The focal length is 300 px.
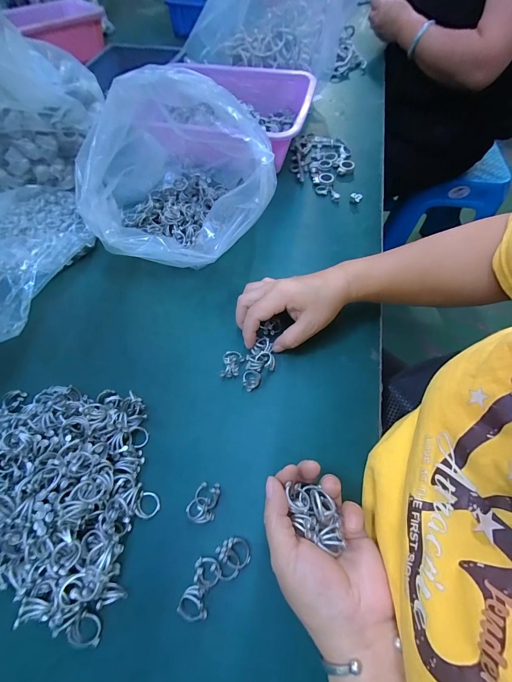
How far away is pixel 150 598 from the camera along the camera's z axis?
0.809 ft

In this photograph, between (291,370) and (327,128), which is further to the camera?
(327,128)

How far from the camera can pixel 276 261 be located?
42.7 centimetres

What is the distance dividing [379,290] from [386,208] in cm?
80.3

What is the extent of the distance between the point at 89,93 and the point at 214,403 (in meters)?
0.454

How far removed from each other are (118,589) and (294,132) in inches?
22.54

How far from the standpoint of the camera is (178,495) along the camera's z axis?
0.921 feet

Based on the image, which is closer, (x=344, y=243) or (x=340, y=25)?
(x=344, y=243)

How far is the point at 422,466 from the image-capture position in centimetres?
19.9

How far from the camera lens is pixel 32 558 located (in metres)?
0.233

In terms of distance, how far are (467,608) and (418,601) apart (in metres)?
0.026

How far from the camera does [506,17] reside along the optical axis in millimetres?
551

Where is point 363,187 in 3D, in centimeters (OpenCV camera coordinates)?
(17.4, -24.8, 48.5)

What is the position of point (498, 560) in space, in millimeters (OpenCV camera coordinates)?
(115, 105, 143)

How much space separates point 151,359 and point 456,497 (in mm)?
307

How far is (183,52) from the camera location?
24.78 inches

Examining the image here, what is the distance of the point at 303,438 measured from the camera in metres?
0.312

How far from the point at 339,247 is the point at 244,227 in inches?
5.94

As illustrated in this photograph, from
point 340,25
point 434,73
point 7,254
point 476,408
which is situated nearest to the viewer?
point 476,408

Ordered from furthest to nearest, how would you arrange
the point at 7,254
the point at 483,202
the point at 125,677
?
the point at 483,202
the point at 7,254
the point at 125,677

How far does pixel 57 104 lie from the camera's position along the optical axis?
1.222 feet

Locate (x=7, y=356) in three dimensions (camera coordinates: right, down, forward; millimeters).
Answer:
(-296, 19, 359)

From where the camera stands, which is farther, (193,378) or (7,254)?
(7,254)
